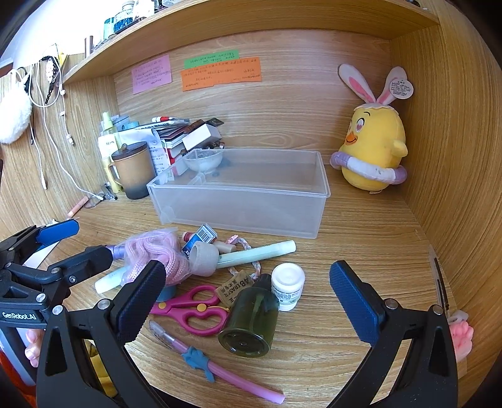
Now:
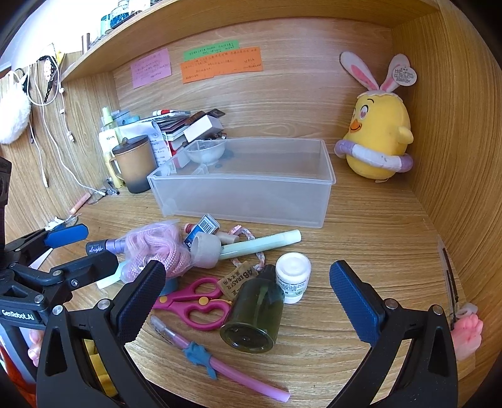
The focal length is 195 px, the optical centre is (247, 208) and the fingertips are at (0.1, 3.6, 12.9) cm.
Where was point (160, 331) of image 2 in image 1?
[159, 336]
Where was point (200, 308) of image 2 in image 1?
[197, 314]
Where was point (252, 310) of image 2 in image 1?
[249, 317]
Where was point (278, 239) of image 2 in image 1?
[273, 249]
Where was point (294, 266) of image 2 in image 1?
[288, 276]
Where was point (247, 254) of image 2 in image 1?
[244, 263]
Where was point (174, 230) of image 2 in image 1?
[172, 238]
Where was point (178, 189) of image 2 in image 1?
[175, 197]
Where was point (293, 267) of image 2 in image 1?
[287, 277]
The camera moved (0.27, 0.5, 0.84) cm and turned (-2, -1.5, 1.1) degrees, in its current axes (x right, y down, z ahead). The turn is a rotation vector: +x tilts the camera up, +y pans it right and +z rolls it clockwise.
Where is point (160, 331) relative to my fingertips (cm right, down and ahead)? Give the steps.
Match in image 1: (159, 336)
Lens distortion: too large to triangulate
Estimated depth ≈ 14.6 cm
Right of the camera ≈ -8.4 cm
Down from the camera ≈ 11.9 cm
Offset = (right, down, depth) − fingertips = (-8.4, 11.9, 14.6) − (0.1, 3.6, 12.9) = (-8.5, 8.3, 1.7) cm
Between the fingers? no
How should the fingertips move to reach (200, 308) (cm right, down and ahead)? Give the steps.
Match in image 1: (197, 314)
Lens distortion: too large to triangulate
Estimated depth ≈ 16.6 cm
Right of the camera ≈ -4.6 cm
Down from the camera ≈ 9.7 cm
Offset = (right, down, depth) − fingertips = (-4.6, 9.7, 16.6) − (0.1, 3.6, 12.9) = (-4.7, 6.1, 3.7) cm
Between the fingers? no
